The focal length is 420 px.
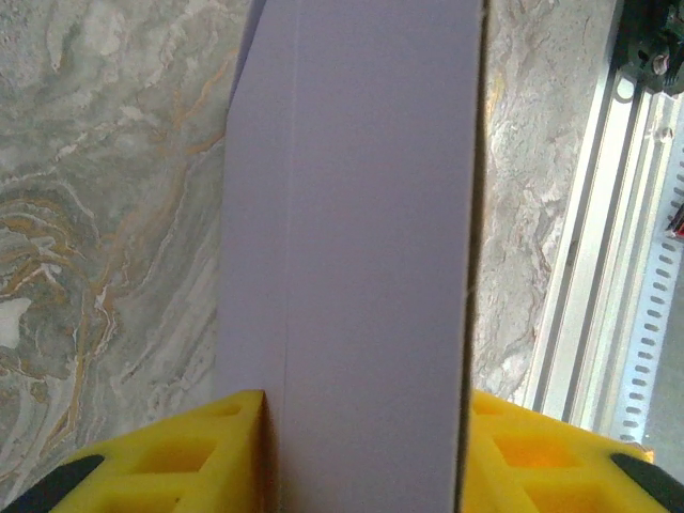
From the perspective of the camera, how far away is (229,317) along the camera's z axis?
16.6 cm

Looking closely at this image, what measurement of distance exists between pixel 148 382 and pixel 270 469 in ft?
0.456

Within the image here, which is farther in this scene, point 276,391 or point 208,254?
point 208,254

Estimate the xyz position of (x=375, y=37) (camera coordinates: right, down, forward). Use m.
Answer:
(0.004, -0.032, 0.061)

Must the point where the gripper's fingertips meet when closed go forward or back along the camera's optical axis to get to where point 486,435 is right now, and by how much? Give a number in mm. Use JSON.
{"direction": "back", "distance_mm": 24}

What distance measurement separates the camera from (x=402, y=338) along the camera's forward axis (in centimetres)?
6.1

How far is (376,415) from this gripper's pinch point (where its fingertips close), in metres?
0.032

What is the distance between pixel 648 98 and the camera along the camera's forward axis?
31.3cm

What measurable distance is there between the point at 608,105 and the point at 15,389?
0.388m

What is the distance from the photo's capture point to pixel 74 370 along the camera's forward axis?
0.605 ft

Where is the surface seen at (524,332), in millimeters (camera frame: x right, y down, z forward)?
(118, 51, 279)

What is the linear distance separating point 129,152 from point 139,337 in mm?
85

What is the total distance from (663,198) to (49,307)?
0.408 meters

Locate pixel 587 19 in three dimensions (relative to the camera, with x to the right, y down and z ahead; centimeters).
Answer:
(16.6, -16.4, 28.7)

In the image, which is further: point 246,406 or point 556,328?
point 556,328

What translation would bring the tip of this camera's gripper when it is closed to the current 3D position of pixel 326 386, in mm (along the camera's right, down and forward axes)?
(-5, -14, -23)

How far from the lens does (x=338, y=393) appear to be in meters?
0.068

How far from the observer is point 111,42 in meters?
0.184

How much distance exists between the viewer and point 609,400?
31.2cm

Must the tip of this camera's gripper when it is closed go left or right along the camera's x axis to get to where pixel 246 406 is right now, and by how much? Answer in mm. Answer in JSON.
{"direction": "left", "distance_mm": 21}

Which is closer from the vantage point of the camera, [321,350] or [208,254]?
[321,350]

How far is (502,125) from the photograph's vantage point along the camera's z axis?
26.4 cm

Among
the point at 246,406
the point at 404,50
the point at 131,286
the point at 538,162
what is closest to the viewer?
the point at 404,50

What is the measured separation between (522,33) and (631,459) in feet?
0.910

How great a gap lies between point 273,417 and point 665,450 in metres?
0.398

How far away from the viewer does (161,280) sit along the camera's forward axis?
0.196 metres

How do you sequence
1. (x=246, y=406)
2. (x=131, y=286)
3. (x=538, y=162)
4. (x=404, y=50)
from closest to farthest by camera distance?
(x=404, y=50), (x=246, y=406), (x=131, y=286), (x=538, y=162)
